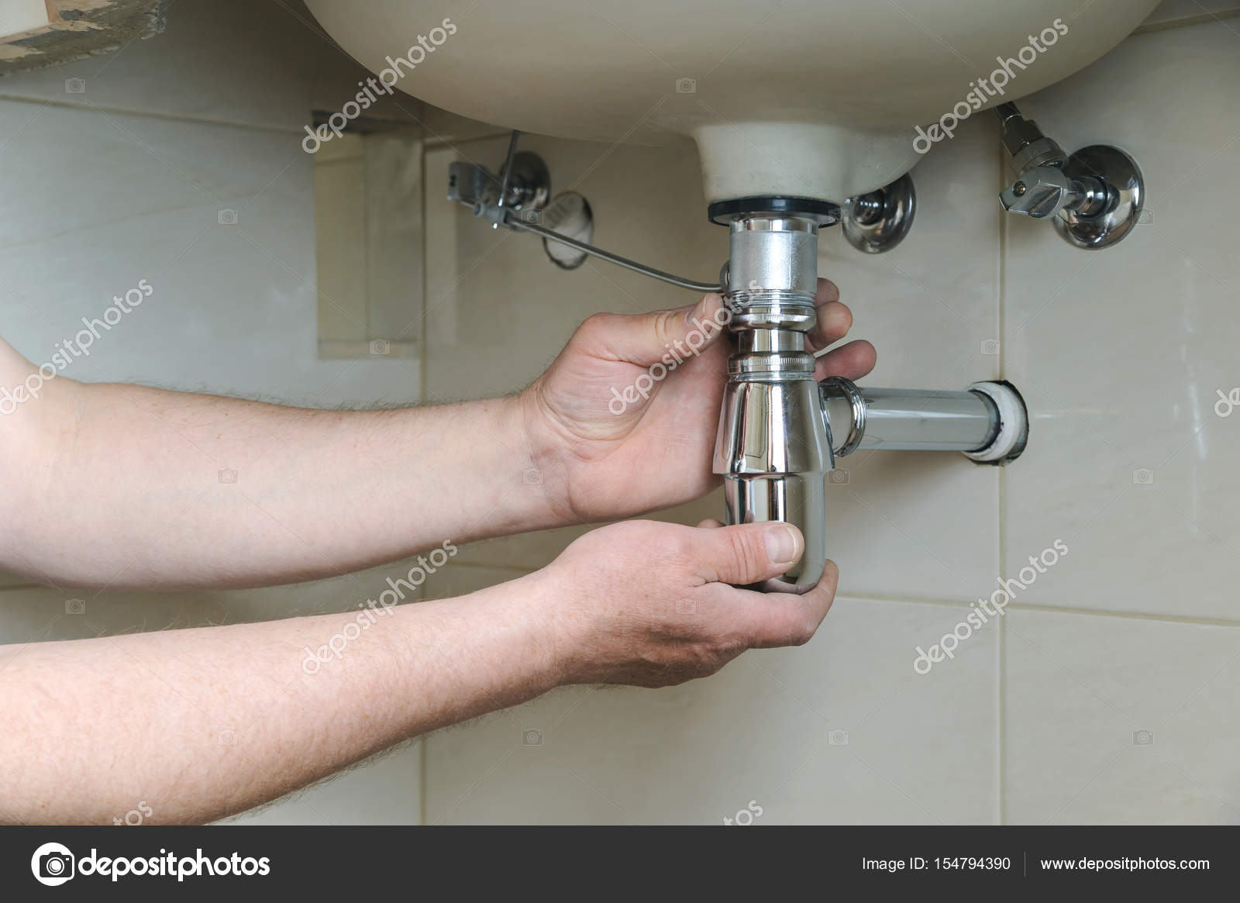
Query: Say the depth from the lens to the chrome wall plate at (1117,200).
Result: 93.0 cm
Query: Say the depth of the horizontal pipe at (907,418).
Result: 92.0 cm
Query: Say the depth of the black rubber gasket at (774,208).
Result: 85.9 cm
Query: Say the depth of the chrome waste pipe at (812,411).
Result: 86.5 cm
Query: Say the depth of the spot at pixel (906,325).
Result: 103.3 cm
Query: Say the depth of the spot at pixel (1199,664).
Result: 91.8 cm
